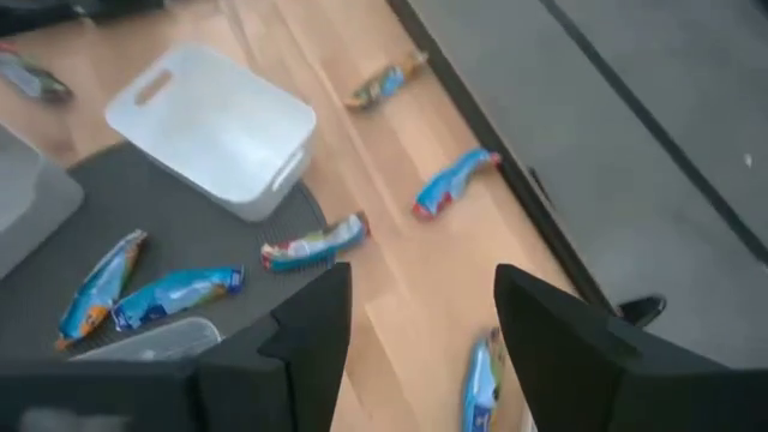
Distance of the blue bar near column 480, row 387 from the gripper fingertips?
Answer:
35.5 cm
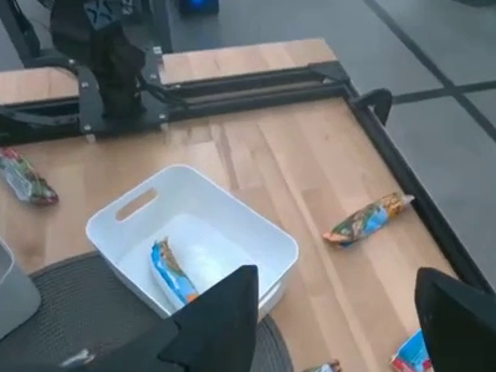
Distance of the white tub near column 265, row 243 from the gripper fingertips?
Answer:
35.5 cm
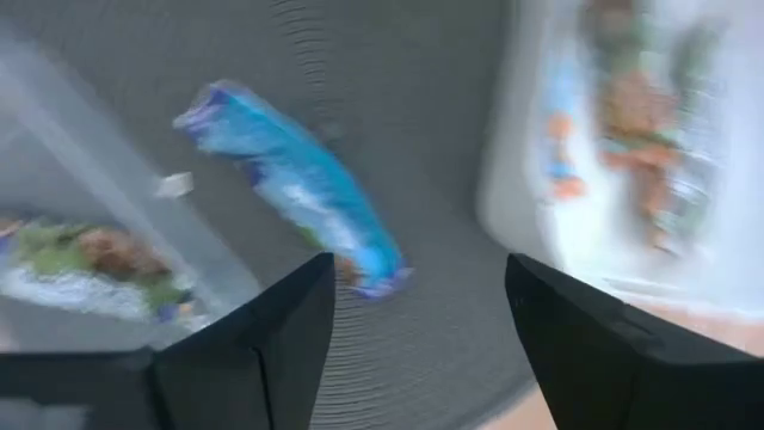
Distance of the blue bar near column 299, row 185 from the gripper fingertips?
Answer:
9.7 cm
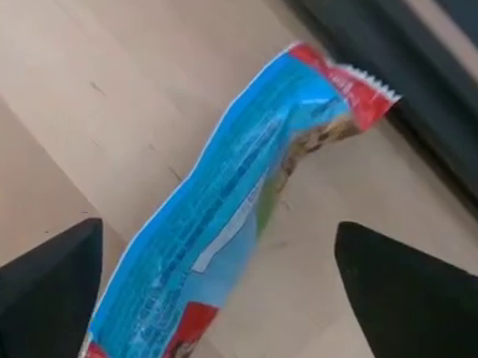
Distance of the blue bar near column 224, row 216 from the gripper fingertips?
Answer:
1.2 cm
